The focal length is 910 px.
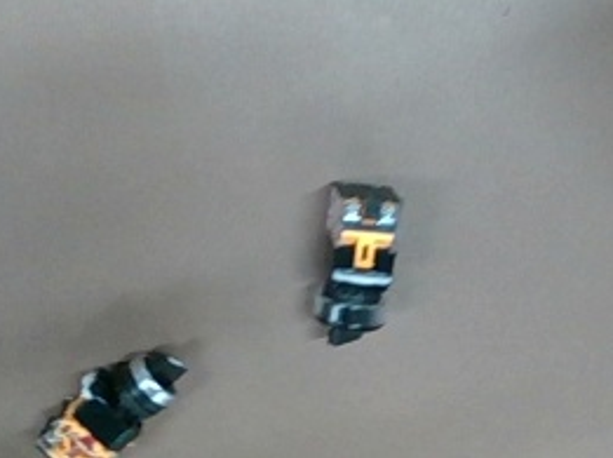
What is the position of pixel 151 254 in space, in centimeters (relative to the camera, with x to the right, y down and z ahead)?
(-7.7, 1.3, 44.8)

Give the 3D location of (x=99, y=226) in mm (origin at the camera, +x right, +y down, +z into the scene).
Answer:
(-101, -1, 443)

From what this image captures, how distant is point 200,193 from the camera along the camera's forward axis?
17.47 inches

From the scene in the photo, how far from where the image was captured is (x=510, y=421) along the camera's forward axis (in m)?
0.487

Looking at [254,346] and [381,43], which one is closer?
[381,43]

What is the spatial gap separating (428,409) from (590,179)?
0.145m

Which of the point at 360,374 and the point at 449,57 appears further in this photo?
the point at 360,374

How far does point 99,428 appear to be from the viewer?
43.9cm

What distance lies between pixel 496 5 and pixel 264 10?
0.359 ft

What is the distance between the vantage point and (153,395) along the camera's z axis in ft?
1.442

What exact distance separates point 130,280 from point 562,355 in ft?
0.751

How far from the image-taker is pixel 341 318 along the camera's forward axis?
436 mm

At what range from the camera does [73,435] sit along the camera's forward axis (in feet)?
1.439

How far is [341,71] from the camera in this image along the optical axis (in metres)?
0.436

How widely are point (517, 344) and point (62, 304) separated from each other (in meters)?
0.235

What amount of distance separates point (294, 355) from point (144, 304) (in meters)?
0.081

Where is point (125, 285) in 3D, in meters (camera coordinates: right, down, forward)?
(-0.090, 0.028, 0.451)

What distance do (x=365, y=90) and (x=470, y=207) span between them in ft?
0.261

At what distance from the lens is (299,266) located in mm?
456

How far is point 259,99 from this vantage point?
436 millimetres
